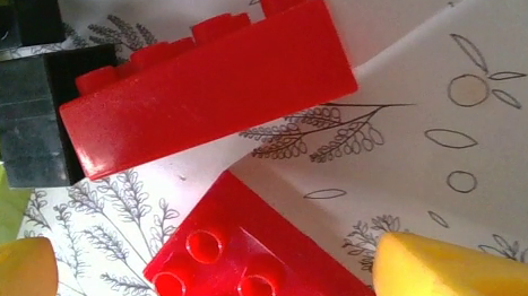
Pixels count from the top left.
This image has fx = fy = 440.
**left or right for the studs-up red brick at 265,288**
My answer: right.

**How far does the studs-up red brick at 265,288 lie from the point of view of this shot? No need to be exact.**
I'd estimate 11 cm.

